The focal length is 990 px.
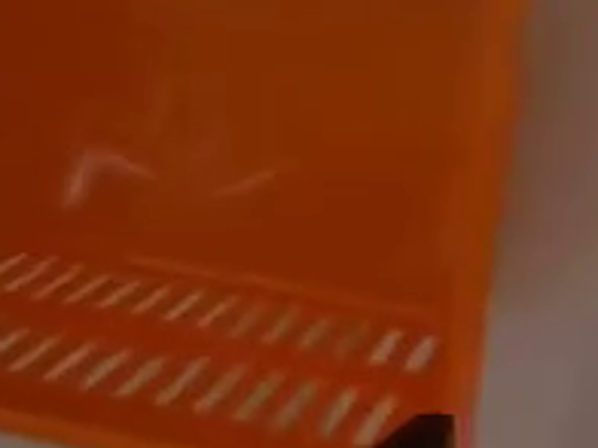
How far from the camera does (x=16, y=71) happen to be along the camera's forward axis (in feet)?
0.746

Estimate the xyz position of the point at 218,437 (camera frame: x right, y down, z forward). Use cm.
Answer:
(-1.3, 3.7, 17.7)

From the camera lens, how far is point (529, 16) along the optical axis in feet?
0.600

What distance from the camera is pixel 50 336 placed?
0.205 meters

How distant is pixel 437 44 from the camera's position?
189 mm

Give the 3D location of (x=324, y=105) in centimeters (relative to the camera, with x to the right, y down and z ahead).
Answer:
(0.6, -2.3, 20.1)

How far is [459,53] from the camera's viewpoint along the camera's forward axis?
188mm

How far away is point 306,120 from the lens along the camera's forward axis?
20.3 centimetres

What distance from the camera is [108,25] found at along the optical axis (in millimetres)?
217

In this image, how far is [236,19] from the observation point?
20.5 cm

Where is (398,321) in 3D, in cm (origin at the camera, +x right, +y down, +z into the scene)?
(2.1, 2.0, 20.3)

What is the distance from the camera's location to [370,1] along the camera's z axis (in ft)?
0.633
